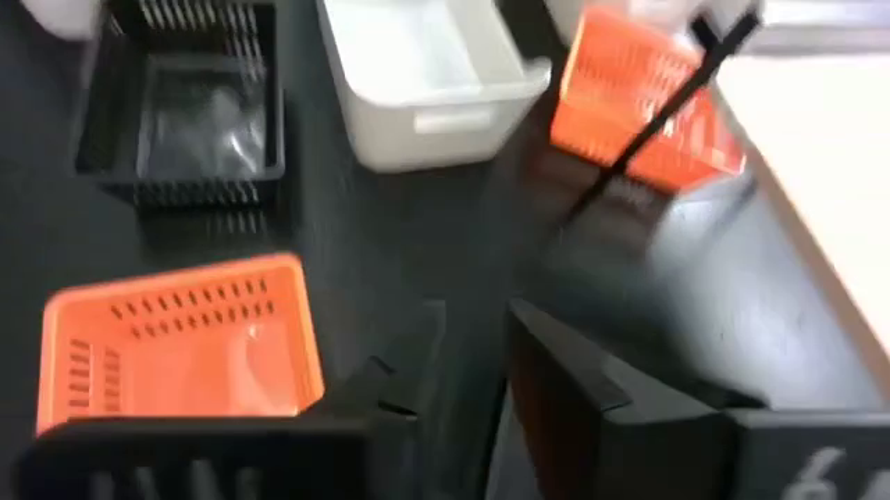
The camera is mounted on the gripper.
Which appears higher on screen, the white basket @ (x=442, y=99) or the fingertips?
The white basket @ (x=442, y=99).
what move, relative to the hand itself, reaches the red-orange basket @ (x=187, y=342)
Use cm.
Left: 15.8 cm, down: 8.6 cm and forward: 13.0 cm.
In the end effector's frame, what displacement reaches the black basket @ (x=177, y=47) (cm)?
Left: 20.8 cm, up: 8.0 cm and forward: 27.1 cm.
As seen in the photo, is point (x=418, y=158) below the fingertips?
No.
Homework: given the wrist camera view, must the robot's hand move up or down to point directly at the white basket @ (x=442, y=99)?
Up.
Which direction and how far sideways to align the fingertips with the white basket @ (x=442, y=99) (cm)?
Left: 1.0 cm.
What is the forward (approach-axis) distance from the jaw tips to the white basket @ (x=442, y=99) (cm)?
About 19.4 cm.
